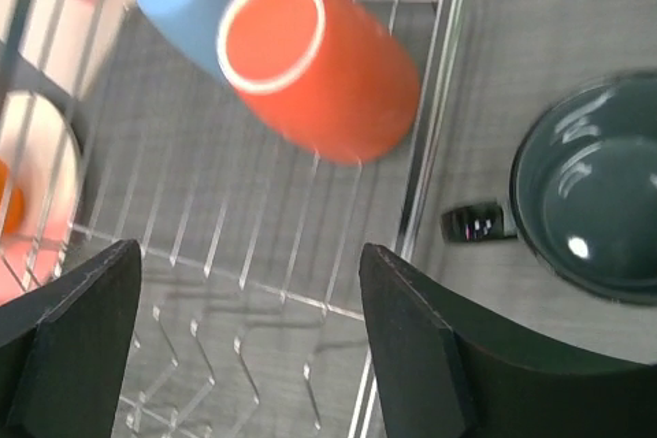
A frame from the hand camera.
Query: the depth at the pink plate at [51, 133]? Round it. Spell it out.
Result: Forty-nine centimetres.
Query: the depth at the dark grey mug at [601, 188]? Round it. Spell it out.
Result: Twenty-seven centimetres.
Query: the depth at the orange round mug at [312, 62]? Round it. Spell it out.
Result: Twenty-three centimetres.
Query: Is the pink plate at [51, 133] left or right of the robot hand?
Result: Left.
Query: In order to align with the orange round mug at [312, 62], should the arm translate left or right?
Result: Right.
